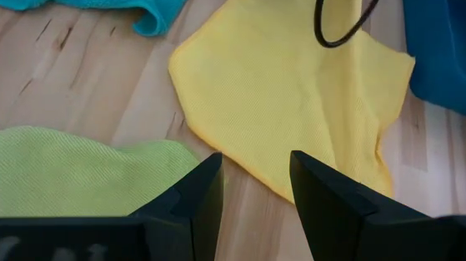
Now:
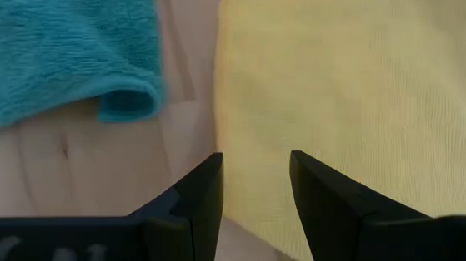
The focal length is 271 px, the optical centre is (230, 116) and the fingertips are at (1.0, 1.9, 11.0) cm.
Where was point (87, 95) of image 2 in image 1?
[128, 6]
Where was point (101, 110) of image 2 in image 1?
[136, 22]
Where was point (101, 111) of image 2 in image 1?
[135, 22]
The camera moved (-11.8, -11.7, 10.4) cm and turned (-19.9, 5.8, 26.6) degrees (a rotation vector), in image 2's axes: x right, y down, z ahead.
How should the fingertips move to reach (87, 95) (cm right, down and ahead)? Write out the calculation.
Match in image 1: (128, 6)
Lens distortion: small
With the camera's turn undone = (128, 6) rotated by (19.9, -5.8, -26.6) degrees = (-4, -47)
Disparity in y = -47 - 95 = -142 px
Pixels from centre = -47 - 116 = -163 px
Depth = (focal length * move down - pixels from centre * move ahead) / disparity = (271 * (-11.7) - (-163) * 10.4) / (-142) = (-3170.7 - (-1695.2)) / (-142) = -1475.5 / (-142) = 10.4 cm
Right of the camera = (x - centre x) * depth / focal length = (87 - 230) * 10.4 / 271 = -5.5 cm
Down from the camera = (y - centre y) * depth / focal length = (95 - 116) * 10.4 / 271 = -0.8 cm
Offset = (right, down, depth) - fingertips = (-5.5, -0.8, 10.4) - (1.0, 1.9, 11.0) = (-6.5, -2.7, -0.6) cm
Between the fingers? no
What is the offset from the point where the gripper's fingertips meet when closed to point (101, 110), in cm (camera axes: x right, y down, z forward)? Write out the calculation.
Match in image 1: (136, 22)
Lens distortion: small
With the camera's turn undone = (136, 22) rotated by (19.9, -5.8, -26.6) degrees = (19, -30)
Disparity in y = -30 - 110 = -140 px
Pixels from centre = -30 - 116 = -146 px
Depth = (focal length * move down - pixels from centre * move ahead) / disparity = (271 * (-11.7) - (-146) * 10.4) / (-140) = (-3170.7 - (-1518.4)) / (-140) = -1652.3 / (-140) = 11.8 cm
Right of the camera = (x - centre x) * depth / focal length = (101 - 230) * 11.8 / 271 = -5.6 cm
Down from the camera = (y - centre y) * depth / focal length = (110 - 116) * 11.8 / 271 = -0.3 cm
Offset = (right, down, depth) - fingertips = (-5.6, -0.3, 11.8) - (1.0, 1.9, 11.0) = (-6.6, -2.2, 0.8) cm
Between the fingers? no
